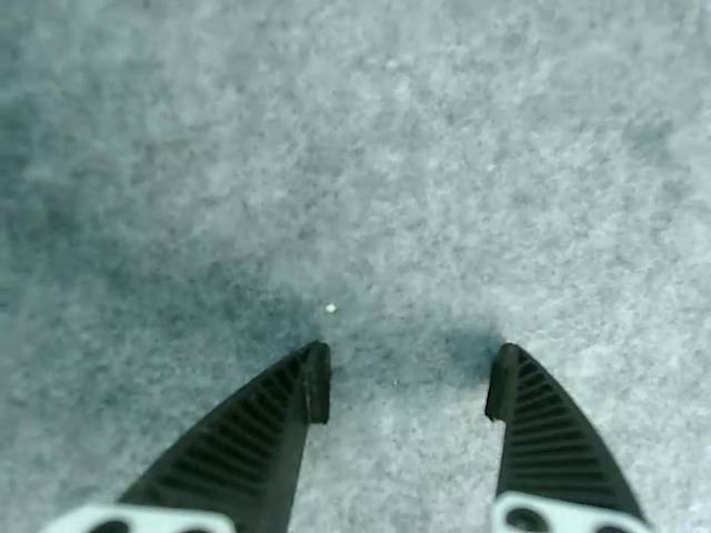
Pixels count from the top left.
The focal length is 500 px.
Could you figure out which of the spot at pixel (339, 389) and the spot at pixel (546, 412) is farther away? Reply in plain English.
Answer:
Of the two, the spot at pixel (339, 389) and the spot at pixel (546, 412), the farther is the spot at pixel (339, 389).
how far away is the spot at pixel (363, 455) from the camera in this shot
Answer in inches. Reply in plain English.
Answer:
From the viewpoint of this photo, the spot at pixel (363, 455) is 4.8 inches away.
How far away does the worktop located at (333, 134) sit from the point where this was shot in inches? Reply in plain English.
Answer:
The photo places the worktop located at (333, 134) at a depth of 4.2 inches.
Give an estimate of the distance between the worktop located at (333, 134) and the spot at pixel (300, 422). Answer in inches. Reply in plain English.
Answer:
From the worktop located at (333, 134) to the spot at pixel (300, 422) it is 2.4 inches.
